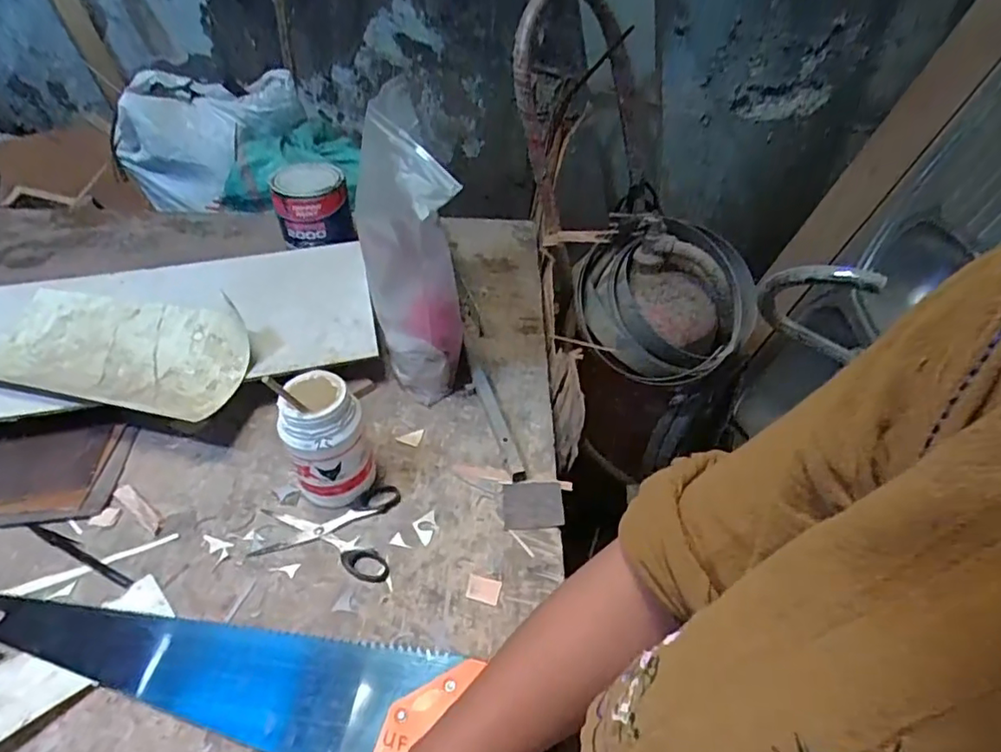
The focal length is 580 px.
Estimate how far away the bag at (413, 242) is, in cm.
65.5
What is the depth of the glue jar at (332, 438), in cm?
58.1
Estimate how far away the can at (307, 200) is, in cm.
88.4
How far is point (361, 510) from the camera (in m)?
0.583
